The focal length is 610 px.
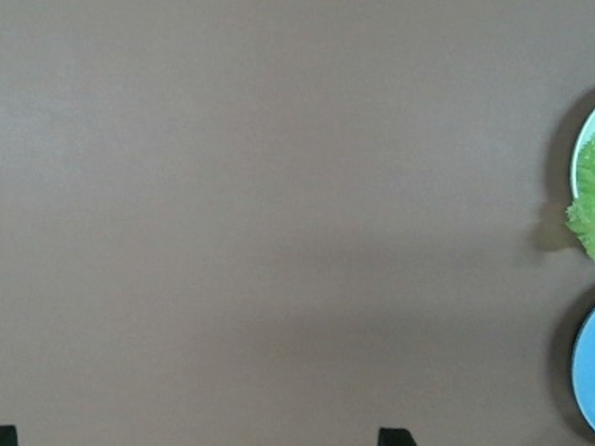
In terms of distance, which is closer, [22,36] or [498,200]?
[22,36]

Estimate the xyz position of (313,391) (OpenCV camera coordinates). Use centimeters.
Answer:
(1.6, 17.8, 64.3)

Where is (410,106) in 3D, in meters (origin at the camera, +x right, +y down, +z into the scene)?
(0.114, -0.119, 0.637)

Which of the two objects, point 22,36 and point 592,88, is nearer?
point 22,36

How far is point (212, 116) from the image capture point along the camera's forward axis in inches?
23.92

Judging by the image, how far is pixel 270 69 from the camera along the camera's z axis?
61.3 centimetres

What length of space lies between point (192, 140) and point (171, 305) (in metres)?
0.169

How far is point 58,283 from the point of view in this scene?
596 millimetres

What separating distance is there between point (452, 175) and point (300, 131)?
165mm

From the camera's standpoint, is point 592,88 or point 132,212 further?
point 592,88

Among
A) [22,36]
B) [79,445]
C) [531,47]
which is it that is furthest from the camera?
[531,47]

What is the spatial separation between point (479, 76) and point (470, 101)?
0.027 m

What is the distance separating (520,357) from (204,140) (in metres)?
0.407

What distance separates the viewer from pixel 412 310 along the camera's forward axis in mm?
653

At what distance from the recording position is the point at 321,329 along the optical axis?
0.639m

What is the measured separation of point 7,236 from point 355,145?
365 millimetres

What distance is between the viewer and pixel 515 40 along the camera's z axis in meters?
0.649

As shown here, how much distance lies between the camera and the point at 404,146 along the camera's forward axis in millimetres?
639

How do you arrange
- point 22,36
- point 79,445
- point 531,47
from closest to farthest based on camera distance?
point 22,36
point 79,445
point 531,47

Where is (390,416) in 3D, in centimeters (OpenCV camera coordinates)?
(9.8, 20.7, 65.8)

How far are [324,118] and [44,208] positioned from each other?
0.296m

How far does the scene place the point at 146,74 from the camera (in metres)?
0.595

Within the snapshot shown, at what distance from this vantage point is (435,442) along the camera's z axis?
66.8 centimetres
